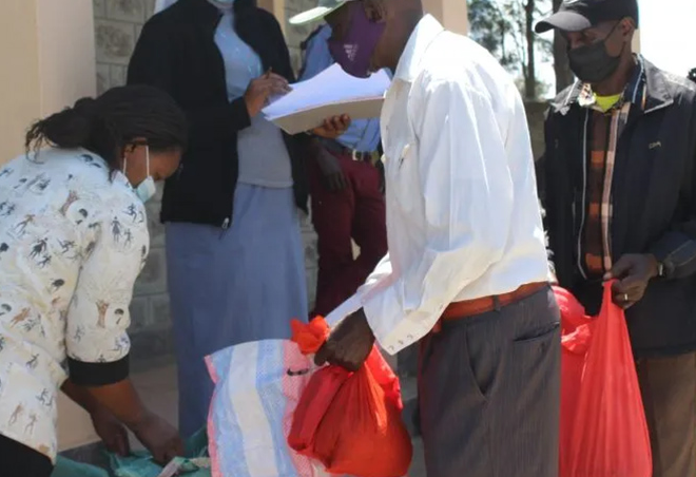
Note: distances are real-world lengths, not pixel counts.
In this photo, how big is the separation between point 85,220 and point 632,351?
67.3 inches

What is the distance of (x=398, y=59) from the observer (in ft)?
9.60

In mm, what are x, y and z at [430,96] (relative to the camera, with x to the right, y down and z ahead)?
(187, -320, 2693)

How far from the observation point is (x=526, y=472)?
2.90m

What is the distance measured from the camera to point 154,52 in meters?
3.79

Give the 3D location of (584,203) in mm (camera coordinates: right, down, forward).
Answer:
(733, -110, 3712)

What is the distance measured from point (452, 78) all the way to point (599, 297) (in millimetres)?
1282

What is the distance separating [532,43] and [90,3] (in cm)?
1809

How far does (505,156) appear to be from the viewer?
9.00 ft

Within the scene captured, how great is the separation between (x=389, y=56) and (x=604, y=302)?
1.03 m

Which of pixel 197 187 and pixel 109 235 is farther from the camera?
pixel 197 187

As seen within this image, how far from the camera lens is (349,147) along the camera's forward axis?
4.92 m

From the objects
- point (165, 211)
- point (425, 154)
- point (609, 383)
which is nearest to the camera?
point (425, 154)

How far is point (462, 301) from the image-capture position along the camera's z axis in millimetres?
2857

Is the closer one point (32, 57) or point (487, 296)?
point (487, 296)

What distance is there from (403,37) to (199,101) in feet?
3.72

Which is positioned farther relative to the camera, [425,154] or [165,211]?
[165,211]

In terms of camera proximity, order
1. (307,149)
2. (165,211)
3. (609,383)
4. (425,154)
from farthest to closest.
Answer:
(307,149), (165,211), (609,383), (425,154)

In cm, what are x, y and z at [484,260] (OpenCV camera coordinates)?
(30, 5, 264)

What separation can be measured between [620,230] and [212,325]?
133 cm

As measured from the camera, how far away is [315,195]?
513 cm

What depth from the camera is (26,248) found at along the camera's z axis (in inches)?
108

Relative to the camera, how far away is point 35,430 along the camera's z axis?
2778 millimetres
